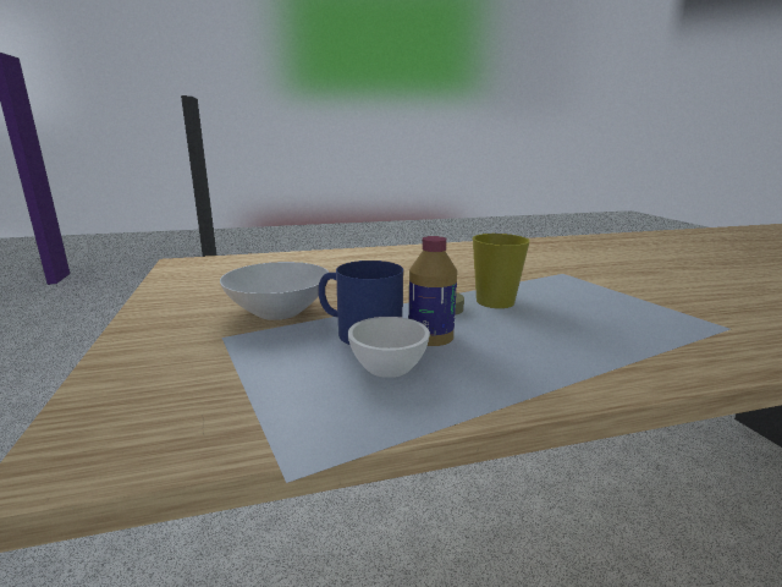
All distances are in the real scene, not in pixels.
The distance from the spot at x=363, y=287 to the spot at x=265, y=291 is 23.6 centimeters.
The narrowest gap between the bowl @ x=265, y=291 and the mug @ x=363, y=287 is 0.7 centimeters.
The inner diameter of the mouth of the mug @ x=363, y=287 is 8.3 centimeters.
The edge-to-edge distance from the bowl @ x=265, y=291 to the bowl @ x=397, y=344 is 11.1 centimeters.
